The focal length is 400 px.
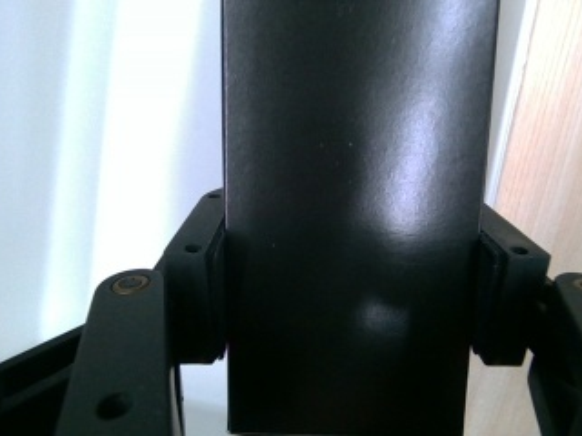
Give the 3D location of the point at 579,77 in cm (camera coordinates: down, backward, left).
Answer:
(-6.2, -16.5, -12.6)

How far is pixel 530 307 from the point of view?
77 millimetres

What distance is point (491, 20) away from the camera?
0.08 m

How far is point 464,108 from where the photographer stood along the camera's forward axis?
80mm

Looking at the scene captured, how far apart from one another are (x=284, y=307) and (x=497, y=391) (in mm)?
151

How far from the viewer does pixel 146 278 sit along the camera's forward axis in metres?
0.08

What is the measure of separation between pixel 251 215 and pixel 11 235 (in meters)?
0.17

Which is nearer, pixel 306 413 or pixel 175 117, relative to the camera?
pixel 306 413

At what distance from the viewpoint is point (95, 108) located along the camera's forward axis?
0.639 feet

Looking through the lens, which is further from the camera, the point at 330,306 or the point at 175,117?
the point at 175,117

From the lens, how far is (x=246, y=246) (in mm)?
88

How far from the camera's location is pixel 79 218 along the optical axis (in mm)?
201

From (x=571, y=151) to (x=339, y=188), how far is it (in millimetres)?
144

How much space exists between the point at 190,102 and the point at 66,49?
64 mm

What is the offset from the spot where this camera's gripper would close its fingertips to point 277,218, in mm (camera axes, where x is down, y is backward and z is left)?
(-2, 25, 19)

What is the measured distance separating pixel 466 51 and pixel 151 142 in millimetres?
155

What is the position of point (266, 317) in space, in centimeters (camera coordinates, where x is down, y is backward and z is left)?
(2.2, -8.9, 0.5)

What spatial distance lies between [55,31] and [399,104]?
0.604 ft

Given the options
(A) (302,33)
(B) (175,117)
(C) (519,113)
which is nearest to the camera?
(A) (302,33)

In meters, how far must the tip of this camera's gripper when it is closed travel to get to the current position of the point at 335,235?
0.03

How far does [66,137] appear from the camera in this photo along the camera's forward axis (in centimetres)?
19.7

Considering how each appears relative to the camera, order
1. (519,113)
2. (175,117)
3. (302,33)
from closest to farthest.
(302,33), (519,113), (175,117)

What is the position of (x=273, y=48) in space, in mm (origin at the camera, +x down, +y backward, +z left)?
(-35, -81, 3)

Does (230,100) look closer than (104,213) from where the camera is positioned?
Yes

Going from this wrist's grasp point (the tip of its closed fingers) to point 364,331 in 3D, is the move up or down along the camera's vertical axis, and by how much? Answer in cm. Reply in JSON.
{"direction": "down", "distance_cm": 2.3}

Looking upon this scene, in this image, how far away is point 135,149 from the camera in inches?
7.68

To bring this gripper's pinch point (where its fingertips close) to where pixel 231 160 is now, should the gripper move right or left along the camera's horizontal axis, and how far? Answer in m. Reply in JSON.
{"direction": "left", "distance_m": 0.028}
